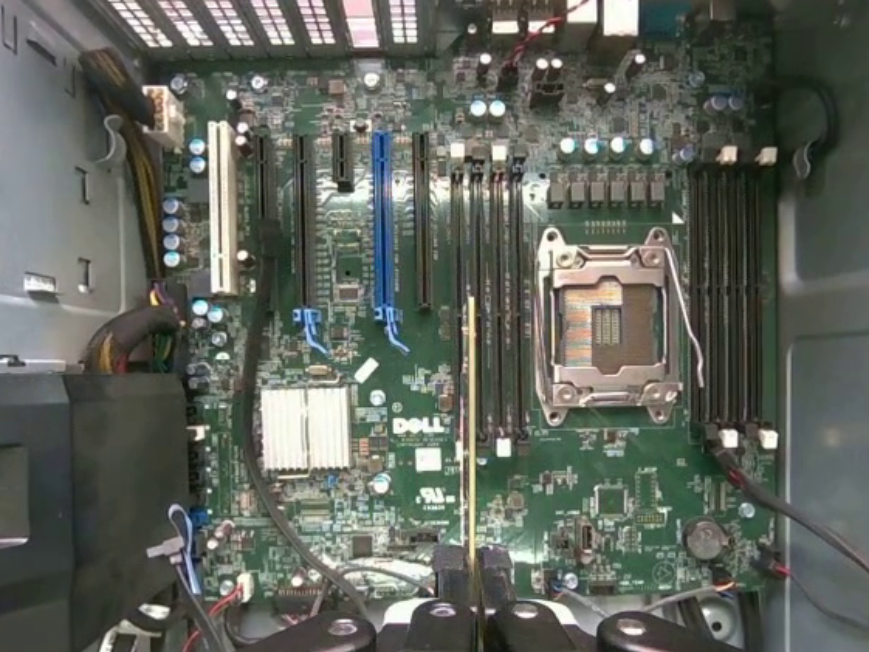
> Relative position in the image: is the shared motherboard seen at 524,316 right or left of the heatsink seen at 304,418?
right
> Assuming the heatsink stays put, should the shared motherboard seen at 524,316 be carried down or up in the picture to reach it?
down
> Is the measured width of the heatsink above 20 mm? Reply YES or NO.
YES.
